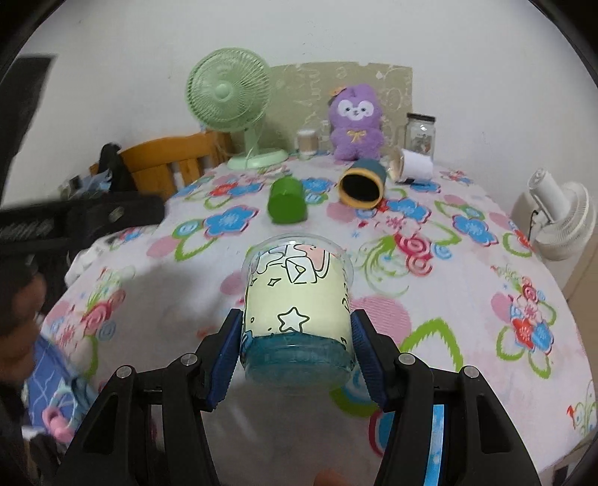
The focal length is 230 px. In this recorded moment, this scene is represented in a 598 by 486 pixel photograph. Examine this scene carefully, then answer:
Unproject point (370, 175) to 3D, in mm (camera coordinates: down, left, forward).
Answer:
(-113, -103, 296)

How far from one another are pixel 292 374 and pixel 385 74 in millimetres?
697

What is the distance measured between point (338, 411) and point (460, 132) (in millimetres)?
736

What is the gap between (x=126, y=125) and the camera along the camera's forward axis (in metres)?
0.69

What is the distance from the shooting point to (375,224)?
11.33 inches

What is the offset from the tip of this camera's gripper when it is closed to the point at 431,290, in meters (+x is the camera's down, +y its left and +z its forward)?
(-0.004, -0.125, 0.060)

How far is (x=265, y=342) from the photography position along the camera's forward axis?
0.289 feet

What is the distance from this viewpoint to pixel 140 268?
0.26 metres

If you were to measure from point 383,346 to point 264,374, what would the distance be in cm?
5.2

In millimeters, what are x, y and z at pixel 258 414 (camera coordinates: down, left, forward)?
(101, 25, 121)

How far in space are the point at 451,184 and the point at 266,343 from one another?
20.17 inches

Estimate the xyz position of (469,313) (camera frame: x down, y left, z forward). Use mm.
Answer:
(52, -155, 160)

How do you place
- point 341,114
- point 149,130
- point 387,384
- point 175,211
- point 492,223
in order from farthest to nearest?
point 149,130 > point 341,114 > point 175,211 > point 492,223 > point 387,384

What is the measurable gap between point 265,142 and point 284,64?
0.876ft

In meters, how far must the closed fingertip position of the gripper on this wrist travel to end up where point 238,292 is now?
0.10

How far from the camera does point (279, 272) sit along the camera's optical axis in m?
0.11

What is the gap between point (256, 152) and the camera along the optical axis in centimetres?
58.2

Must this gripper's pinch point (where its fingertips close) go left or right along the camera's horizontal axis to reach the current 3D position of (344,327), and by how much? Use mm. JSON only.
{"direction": "right", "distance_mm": 21}

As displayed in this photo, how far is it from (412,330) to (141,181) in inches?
43.16

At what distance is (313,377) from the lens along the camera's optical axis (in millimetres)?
92

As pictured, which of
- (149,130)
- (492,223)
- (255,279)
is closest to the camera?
(255,279)

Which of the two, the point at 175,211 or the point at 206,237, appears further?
the point at 175,211

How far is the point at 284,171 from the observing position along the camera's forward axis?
1.636ft

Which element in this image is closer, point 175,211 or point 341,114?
point 175,211

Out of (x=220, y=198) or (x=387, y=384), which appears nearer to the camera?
(x=387, y=384)

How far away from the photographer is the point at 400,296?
7.45 inches

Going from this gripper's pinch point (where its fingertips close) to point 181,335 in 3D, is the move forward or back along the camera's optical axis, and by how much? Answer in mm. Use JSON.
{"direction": "forward", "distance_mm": 45}
